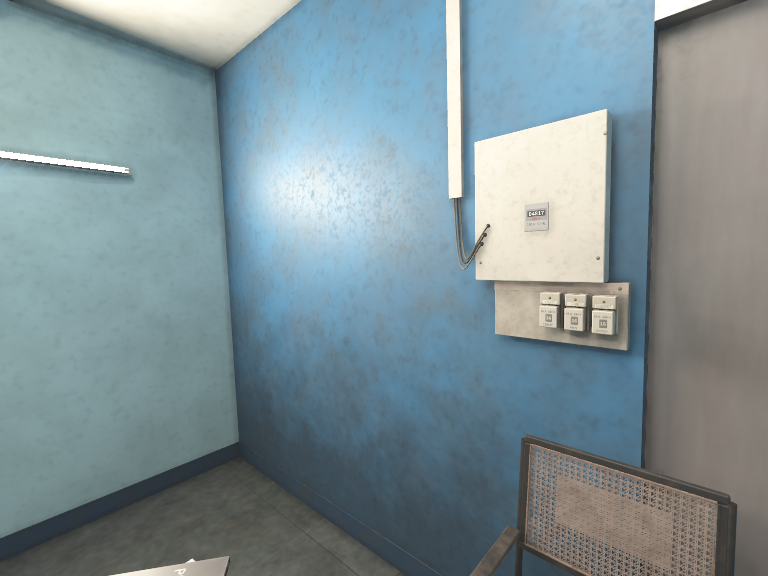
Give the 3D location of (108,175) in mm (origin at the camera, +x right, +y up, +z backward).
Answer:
(-1603, 654, -2148)

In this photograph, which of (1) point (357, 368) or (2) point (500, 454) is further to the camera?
(1) point (357, 368)

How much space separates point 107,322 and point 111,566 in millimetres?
1253

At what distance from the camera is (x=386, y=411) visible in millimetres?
1724

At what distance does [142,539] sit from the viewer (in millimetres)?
1993

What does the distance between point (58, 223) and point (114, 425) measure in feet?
3.939

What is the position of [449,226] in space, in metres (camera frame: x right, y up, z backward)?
(0.251, 0.236, -1.415)

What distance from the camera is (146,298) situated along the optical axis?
2.313 meters

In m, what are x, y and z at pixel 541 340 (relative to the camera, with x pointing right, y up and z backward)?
(0.519, -0.173, -1.217)

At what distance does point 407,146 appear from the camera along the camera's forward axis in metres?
1.517

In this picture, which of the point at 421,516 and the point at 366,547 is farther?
the point at 366,547

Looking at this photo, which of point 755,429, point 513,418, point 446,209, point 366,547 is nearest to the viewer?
point 755,429

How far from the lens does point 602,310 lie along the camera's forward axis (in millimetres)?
1023

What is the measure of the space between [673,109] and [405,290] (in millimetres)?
1029

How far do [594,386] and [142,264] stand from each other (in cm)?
247.6

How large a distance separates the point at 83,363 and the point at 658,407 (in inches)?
106.19

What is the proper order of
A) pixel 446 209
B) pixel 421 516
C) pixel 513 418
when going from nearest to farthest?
pixel 513 418 < pixel 446 209 < pixel 421 516

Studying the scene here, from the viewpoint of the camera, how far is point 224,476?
100.54 inches

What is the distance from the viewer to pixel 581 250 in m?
1.060

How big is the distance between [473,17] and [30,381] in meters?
2.672

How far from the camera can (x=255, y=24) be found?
2072 millimetres

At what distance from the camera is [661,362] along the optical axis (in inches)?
41.03

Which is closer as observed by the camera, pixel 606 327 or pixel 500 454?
pixel 606 327
